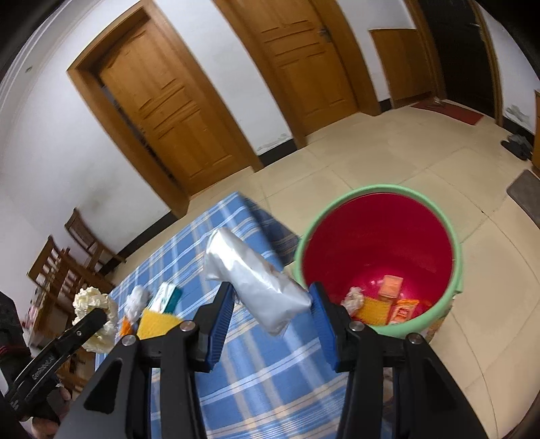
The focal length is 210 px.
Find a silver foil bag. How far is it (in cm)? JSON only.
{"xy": [272, 298], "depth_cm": 10.6}
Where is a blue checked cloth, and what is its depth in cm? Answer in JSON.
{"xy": [269, 386], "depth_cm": 17.4}
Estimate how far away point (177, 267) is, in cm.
39.6
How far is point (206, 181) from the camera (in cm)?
205.7
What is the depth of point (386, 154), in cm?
118.7
